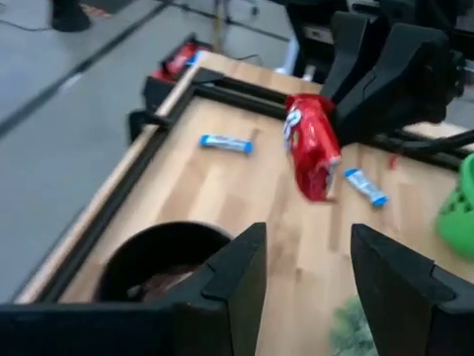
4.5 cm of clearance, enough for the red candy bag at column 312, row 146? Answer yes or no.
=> yes
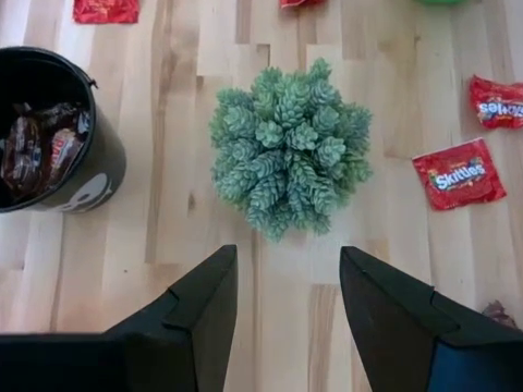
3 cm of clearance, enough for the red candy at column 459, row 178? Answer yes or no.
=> no
